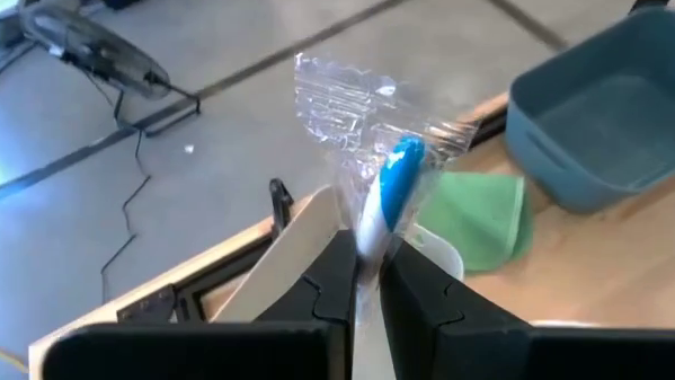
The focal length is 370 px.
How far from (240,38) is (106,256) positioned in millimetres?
1249

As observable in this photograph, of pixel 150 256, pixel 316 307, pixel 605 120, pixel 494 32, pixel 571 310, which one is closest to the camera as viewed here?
pixel 316 307

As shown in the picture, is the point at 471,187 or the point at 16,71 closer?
the point at 471,187

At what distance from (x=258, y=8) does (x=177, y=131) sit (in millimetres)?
888

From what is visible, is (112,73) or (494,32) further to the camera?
(494,32)

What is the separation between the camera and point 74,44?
1.347 meters

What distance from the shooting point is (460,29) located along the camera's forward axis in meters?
1.705

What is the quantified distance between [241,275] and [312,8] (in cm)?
191.7

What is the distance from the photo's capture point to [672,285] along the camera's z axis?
0.316m

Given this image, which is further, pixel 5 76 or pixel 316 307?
pixel 5 76

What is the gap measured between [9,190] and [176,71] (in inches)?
37.39

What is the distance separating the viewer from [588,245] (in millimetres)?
342

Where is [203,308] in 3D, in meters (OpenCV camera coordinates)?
(-0.136, 0.120, 0.366)

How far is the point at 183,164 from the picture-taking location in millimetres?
1572

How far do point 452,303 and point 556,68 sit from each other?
38.6 cm

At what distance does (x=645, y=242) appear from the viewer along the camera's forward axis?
0.336 metres

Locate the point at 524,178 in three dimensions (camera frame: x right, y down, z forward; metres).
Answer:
(0.196, -0.012, 0.383)

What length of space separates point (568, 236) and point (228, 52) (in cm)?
189.5

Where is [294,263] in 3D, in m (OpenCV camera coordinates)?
(-0.038, 0.066, 0.327)

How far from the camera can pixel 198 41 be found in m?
1.981

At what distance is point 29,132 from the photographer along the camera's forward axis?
182.7 cm

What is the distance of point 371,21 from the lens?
1.833 metres

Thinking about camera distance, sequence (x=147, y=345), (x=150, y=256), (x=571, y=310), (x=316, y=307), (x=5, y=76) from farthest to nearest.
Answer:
(x=5, y=76) → (x=150, y=256) → (x=571, y=310) → (x=316, y=307) → (x=147, y=345)
